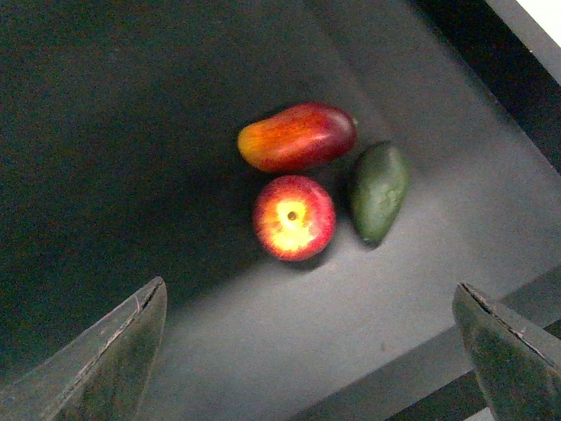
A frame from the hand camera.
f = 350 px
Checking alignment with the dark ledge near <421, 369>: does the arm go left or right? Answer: right
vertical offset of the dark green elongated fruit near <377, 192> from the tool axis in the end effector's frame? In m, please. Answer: down by 0.071 m
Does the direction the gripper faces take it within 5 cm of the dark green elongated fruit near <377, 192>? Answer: no
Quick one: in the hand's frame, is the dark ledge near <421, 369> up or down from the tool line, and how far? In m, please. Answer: down by 0.216 m
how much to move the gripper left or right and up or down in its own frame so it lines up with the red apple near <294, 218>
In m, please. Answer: right by 0.003 m; down by 0.083 m
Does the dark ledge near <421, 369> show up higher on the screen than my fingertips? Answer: no
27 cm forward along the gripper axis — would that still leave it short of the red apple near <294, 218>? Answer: no
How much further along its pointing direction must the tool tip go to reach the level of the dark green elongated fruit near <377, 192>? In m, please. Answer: 0.208 m
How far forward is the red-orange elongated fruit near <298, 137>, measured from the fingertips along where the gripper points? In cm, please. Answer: 24.7 cm
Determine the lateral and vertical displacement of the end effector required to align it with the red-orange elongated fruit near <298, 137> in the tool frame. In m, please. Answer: right by 0.008 m; down by 0.032 m
